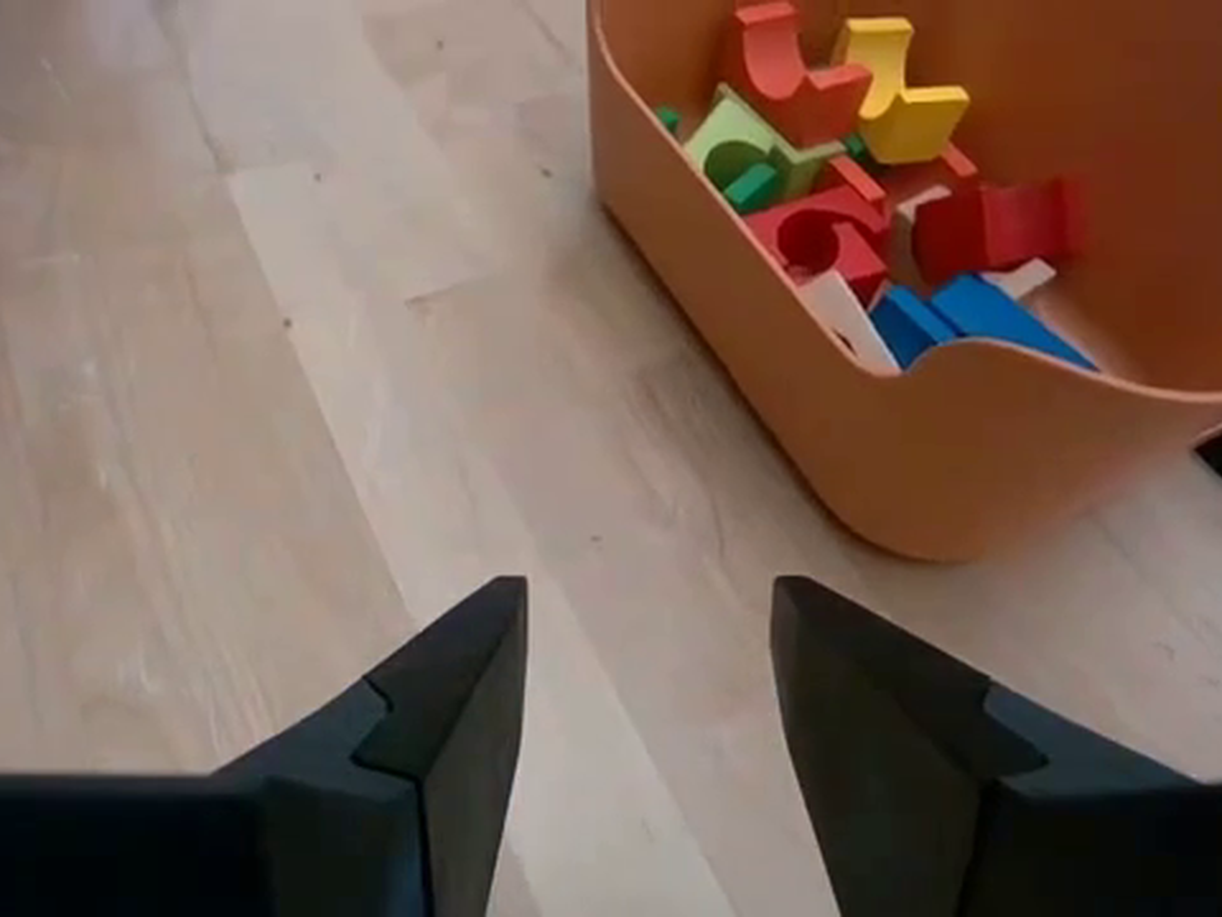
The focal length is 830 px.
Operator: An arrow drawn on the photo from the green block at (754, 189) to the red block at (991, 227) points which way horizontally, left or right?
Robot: right
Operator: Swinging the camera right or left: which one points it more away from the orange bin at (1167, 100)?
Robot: left
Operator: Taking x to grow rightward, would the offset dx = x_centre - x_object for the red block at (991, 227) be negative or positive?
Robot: negative
